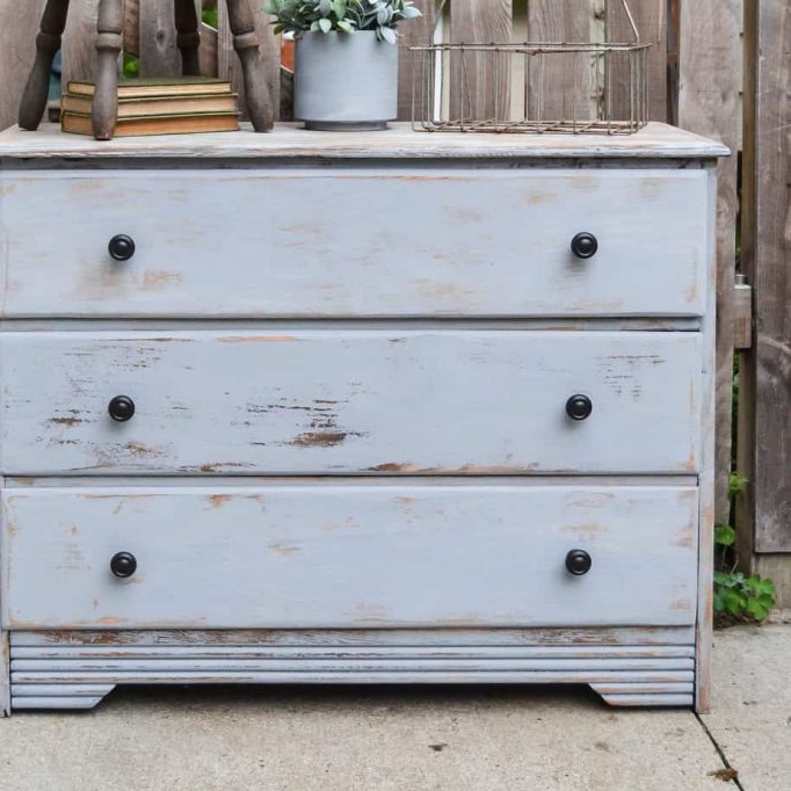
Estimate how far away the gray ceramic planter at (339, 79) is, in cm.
291.4
